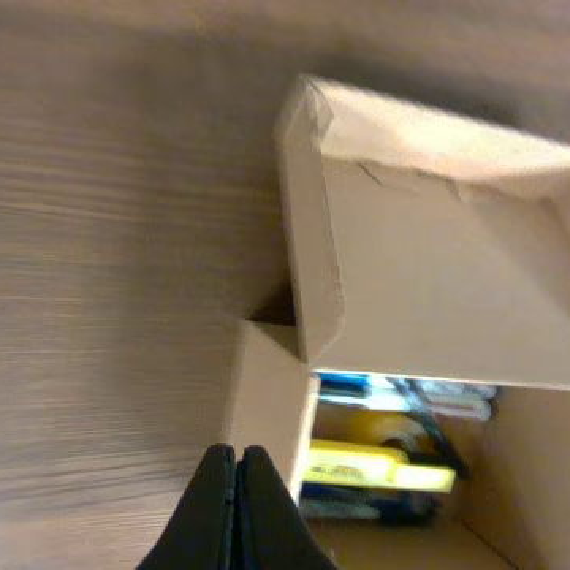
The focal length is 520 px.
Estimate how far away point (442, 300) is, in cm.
26.0
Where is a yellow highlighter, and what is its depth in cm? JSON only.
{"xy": [345, 464], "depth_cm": 31.7}
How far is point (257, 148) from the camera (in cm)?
30.1
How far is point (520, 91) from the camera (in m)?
0.34
